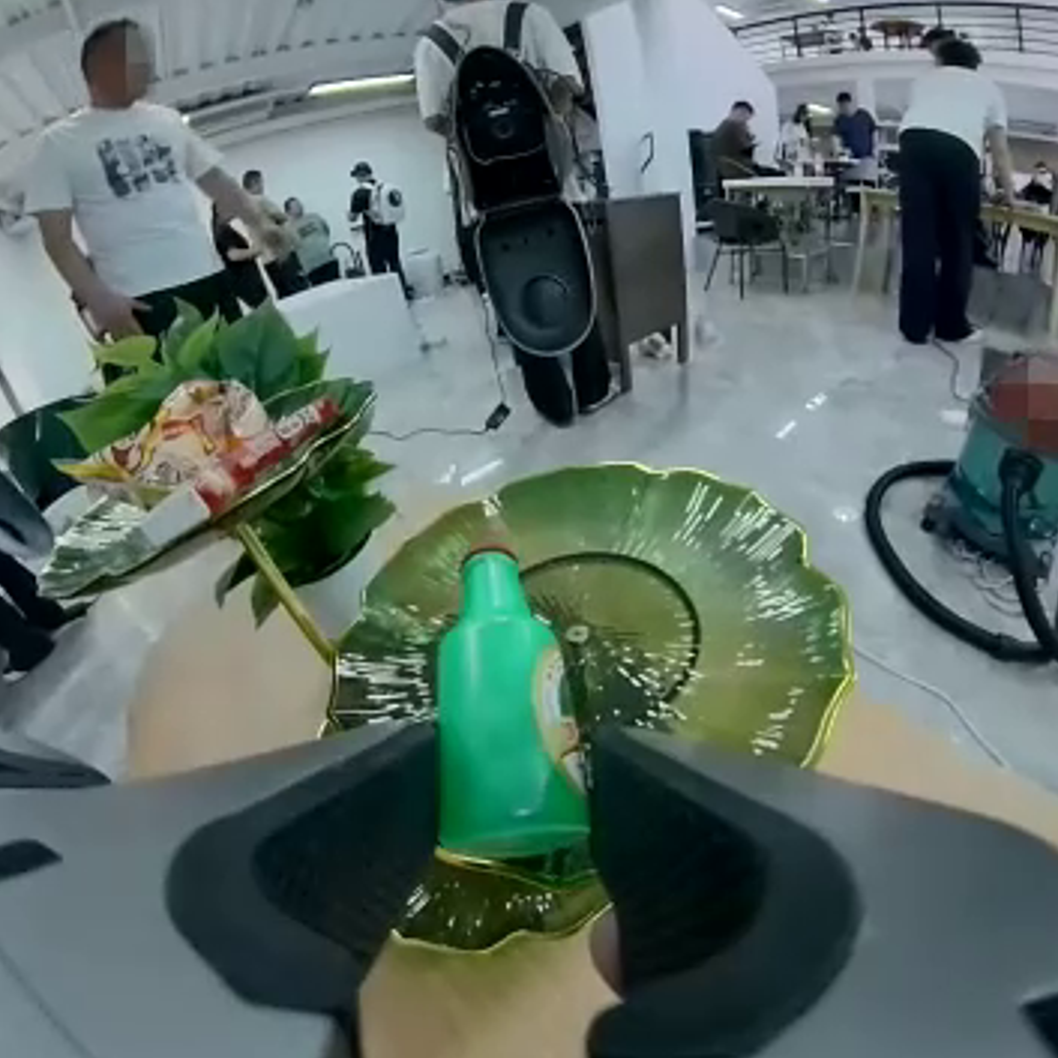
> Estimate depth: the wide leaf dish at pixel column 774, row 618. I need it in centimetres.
15.9 centimetres
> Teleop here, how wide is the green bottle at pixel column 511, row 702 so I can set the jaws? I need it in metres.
0.034 metres
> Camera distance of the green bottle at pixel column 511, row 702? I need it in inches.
4.3 inches
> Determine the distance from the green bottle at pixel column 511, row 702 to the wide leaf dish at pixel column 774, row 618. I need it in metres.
0.114 metres
